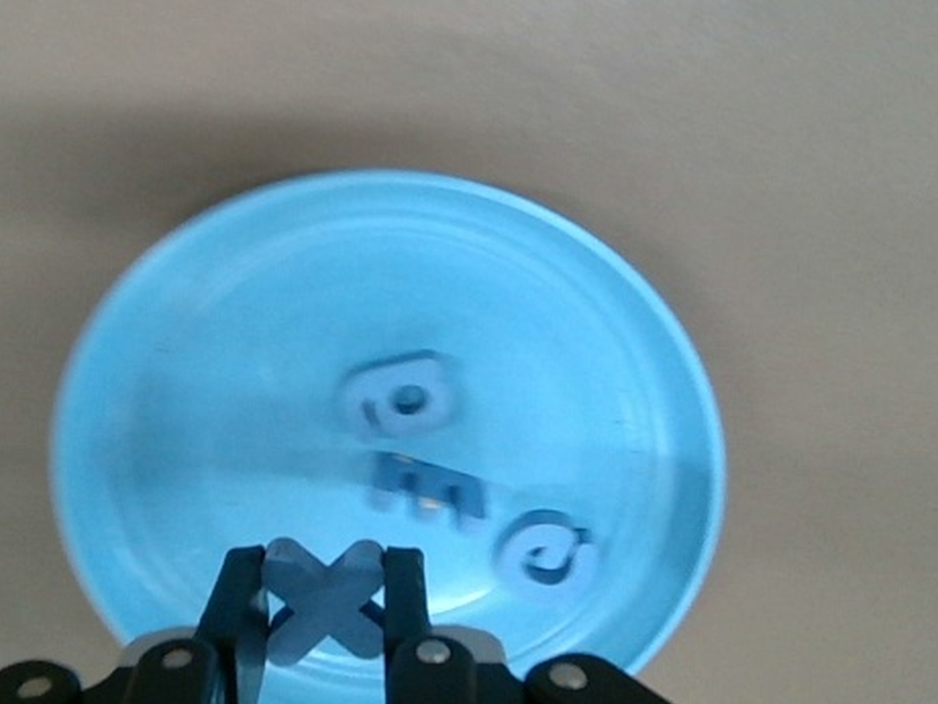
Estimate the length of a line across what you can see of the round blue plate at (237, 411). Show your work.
Actual size ~ 18.9 cm
Edge pixels: (63, 389), (721, 443)
Size in pixels = sqrt((721 - 63)**2 + (443 - 389)**2) = 660 px
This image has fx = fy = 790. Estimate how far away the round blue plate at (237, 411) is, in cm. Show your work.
Distance = focal length * actual size / size in pixels = 790 * 18.9 / 660 = 22.6 cm
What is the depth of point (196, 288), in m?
0.23
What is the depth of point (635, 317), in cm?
22.2
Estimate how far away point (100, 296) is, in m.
0.24
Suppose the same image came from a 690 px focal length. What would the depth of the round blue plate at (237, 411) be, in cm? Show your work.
Distance = focal length * actual size / size in pixels = 690 * 18.9 / 660 = 19.8 cm
